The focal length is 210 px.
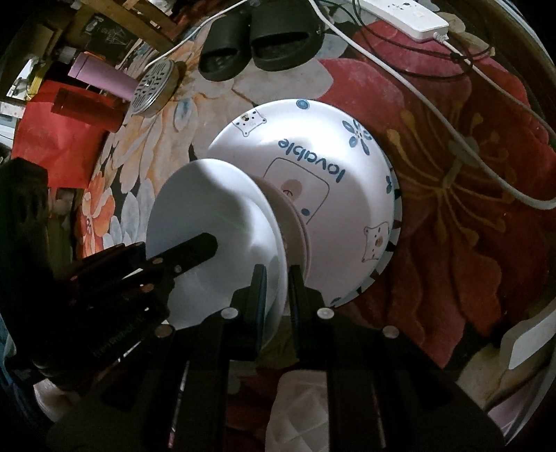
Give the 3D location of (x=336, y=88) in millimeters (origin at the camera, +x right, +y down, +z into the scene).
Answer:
(74, -159, 213)

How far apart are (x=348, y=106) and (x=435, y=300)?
0.755 ft

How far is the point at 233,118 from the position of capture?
266mm

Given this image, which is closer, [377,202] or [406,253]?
[377,202]

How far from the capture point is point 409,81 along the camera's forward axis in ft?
0.581

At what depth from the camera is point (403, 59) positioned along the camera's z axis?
0.585 feet

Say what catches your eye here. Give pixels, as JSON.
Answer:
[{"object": "pinkish dish", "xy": [295, 216]}]

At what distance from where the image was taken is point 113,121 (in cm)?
39.1

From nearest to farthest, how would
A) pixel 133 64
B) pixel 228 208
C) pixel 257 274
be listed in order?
pixel 257 274, pixel 228 208, pixel 133 64

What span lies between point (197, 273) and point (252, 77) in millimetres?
275

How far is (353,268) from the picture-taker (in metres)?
0.158

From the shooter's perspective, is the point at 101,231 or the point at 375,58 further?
the point at 101,231

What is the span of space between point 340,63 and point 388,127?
11.3 cm

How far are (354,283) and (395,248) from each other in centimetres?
7.1

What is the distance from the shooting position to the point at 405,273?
176mm

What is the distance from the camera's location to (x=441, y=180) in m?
0.165

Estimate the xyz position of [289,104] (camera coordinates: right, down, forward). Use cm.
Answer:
(1.3, -10.2, 16.8)

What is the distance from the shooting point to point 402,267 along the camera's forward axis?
177 mm
